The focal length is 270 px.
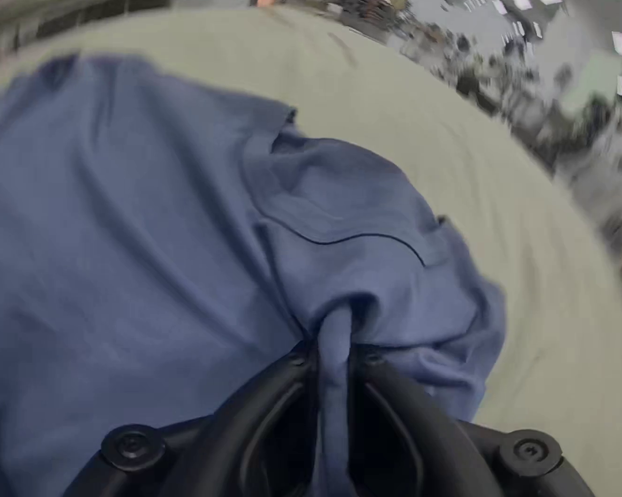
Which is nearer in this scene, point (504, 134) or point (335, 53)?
point (335, 53)

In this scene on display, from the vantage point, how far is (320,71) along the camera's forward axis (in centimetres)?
32.7

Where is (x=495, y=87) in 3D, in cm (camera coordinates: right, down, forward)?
(263.9, -230.6, 273.1)

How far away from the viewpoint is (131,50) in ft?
0.717

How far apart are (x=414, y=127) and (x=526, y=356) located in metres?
0.305

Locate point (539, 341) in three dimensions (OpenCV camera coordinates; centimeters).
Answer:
(21.8, 9.7, 18.5)

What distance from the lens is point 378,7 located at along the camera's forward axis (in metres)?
4.331

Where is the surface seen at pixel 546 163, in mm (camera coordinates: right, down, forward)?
(2202, -767, 1749)

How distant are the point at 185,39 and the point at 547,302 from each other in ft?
1.924

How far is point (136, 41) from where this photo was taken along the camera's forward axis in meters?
0.239

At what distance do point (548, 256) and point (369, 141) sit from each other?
31.6 cm

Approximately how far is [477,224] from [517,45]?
4.130m

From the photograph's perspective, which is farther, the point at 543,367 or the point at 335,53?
the point at 335,53

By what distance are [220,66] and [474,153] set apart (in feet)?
1.321

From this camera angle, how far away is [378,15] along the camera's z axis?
4.482 metres

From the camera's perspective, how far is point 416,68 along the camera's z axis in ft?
2.140

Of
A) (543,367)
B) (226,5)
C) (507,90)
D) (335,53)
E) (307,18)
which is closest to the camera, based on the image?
(543,367)

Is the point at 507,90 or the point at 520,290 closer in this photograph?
the point at 520,290

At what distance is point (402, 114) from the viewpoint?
1.095 ft

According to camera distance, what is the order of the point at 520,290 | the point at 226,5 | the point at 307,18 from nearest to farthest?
the point at 520,290, the point at 307,18, the point at 226,5

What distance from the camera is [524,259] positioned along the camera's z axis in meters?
0.248

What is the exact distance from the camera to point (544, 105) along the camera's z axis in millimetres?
2321

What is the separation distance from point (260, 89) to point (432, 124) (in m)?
0.279
